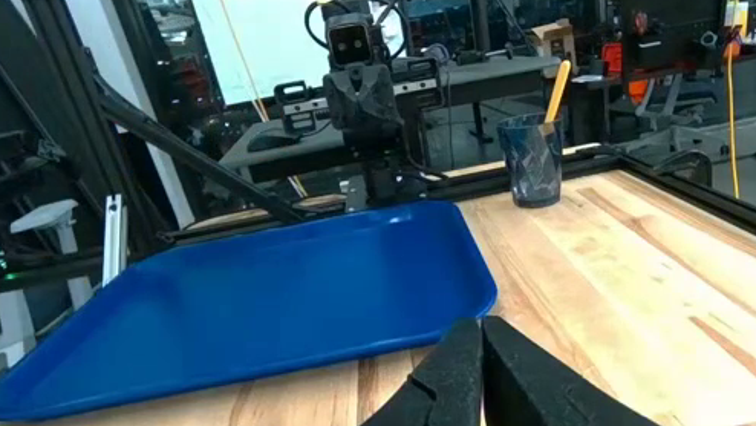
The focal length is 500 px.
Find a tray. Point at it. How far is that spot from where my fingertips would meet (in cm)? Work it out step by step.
Where the fingertips would meet: pixel (486, 336), depth ~ 10.9 cm
Tray: pixel (340, 288), depth ~ 54.3 cm
Ahead = object depth - fingertip depth = 54.3 - 10.9 = 43.4 cm
Right of the fingertips ~ -11.7 cm
Down from the fingertips ~ 2.3 cm
Total distance = sqrt(ahead**2 + right**2 + down**2) = sqrt(43.4**2 + (-11.7)**2 + 2.3**2) = 45.0 cm
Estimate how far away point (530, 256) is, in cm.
54.7
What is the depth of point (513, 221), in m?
0.651
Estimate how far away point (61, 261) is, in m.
0.762
